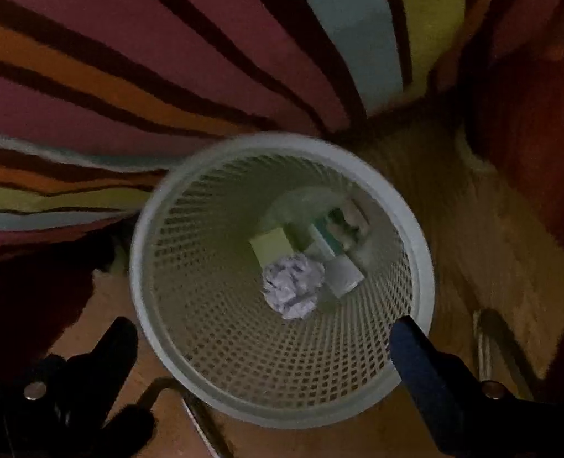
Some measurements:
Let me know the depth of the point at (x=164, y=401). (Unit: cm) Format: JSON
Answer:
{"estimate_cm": 57.9}
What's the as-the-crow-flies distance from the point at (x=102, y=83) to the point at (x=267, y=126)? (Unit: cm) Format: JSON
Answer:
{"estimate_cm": 13.0}
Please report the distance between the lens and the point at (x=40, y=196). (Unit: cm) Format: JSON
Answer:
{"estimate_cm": 19.4}
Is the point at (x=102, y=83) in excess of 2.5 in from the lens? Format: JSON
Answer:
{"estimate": true}
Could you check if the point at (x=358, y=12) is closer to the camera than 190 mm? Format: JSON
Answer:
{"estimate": true}
